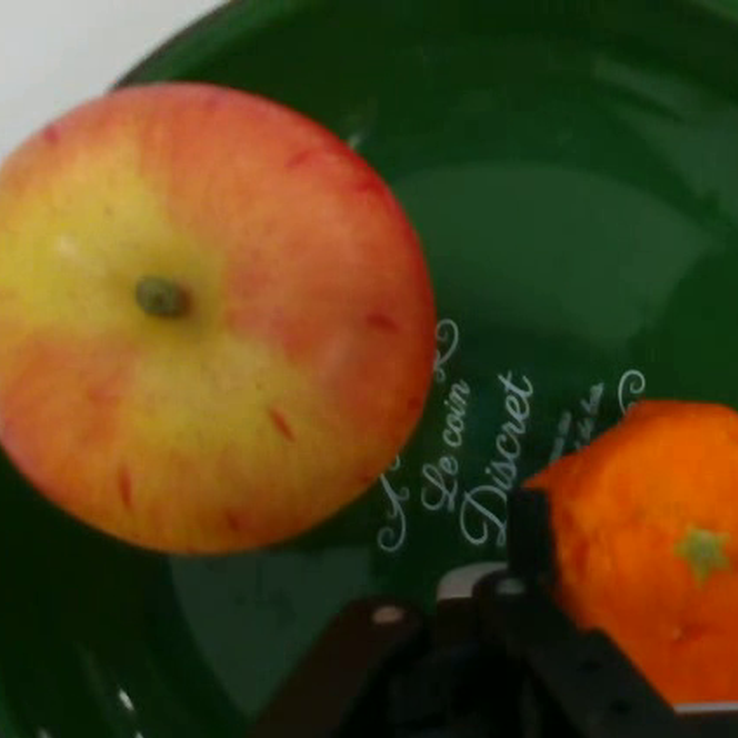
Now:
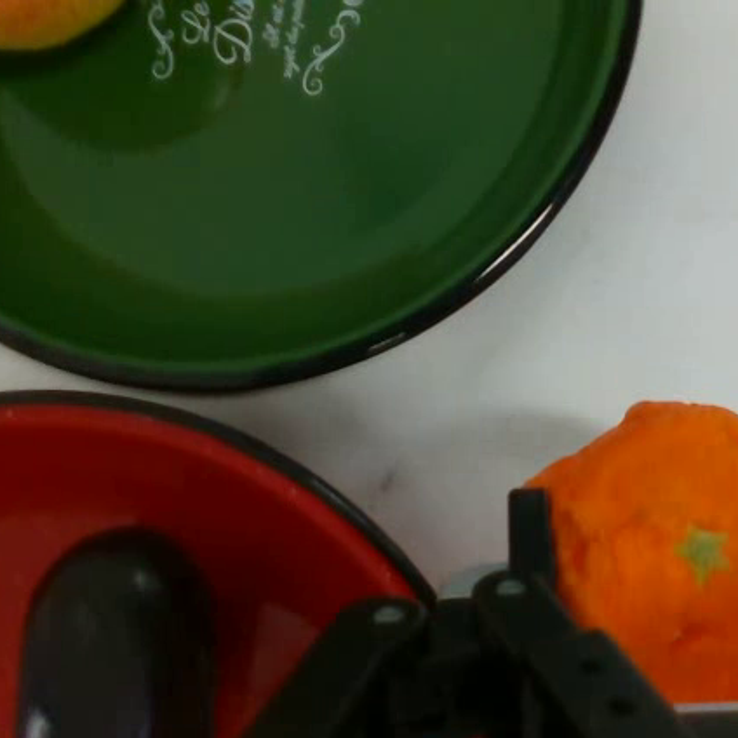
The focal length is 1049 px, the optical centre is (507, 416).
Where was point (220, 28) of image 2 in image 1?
[470, 496]
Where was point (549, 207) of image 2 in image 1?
out of view
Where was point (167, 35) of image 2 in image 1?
[402, 495]
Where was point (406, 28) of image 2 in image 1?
hidden
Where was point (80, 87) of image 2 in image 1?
[285, 549]
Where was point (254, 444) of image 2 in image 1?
out of view
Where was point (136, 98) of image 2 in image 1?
[355, 573]
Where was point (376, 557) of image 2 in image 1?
out of view
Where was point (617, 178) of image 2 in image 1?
out of view
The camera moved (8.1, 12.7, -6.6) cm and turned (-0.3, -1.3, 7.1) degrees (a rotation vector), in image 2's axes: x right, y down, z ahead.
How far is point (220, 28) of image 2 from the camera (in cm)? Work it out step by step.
Match in image 1: (470, 496)
Lens distortion: small
Corrected for the turn = (470, 496) rotated by (0.3, 1.3, -7.1) degrees = (504, 493)
Disparity in y = 493 − 28 = 465 px
Pixels from centre = 493 − 416 = 77 px
Depth = (focal length × move down − pixels from centre × move ahead) ÷ disparity = (1049 × 12.7 − 77 × (-6.6)) ÷ 465 = (13322.3 − (-508.2)) ÷ 465 = 13830.5 ÷ 465 = 29.7 cm
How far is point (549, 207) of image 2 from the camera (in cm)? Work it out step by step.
Match in image 1: out of view, so can't triangulate
Depth by eye ≈ 25.8 cm
